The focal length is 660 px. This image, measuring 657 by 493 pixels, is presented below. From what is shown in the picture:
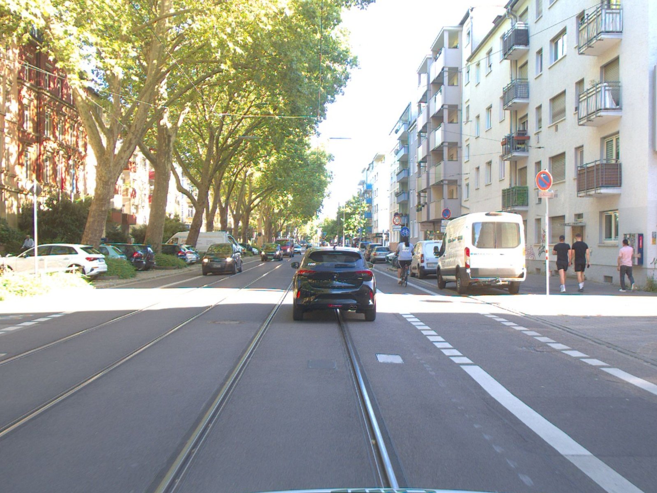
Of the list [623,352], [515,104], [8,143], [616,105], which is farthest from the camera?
[8,143]

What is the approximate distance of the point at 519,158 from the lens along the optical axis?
35939 mm

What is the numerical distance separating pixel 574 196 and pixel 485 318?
1658 cm

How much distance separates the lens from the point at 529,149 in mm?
34643

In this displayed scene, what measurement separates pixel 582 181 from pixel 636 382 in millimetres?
19110

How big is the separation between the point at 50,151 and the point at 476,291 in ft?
132

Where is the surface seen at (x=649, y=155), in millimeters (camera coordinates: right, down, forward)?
(10828, -2934, 22040)

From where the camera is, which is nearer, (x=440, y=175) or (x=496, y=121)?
(x=496, y=121)

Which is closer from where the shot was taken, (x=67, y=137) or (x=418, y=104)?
(x=67, y=137)

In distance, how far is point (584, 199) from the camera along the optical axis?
2737 cm

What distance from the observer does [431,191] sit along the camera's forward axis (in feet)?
185

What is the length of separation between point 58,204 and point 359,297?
1538 inches

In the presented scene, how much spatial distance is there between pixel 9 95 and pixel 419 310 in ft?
132

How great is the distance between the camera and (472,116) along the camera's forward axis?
1841 inches

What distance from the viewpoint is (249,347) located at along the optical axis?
9957 mm

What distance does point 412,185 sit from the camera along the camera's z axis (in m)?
75.4

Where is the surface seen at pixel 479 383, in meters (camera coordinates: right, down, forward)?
(1.77, 1.53, 7.71)

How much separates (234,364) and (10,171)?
142ft

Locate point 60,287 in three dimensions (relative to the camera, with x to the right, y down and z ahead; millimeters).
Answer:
(-8508, 1236, 21308)

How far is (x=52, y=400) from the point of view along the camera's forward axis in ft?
21.7

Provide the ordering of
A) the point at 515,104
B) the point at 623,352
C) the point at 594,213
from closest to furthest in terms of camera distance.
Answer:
the point at 623,352 < the point at 594,213 < the point at 515,104

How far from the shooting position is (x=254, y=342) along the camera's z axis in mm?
10493

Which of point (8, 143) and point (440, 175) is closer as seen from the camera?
point (8, 143)
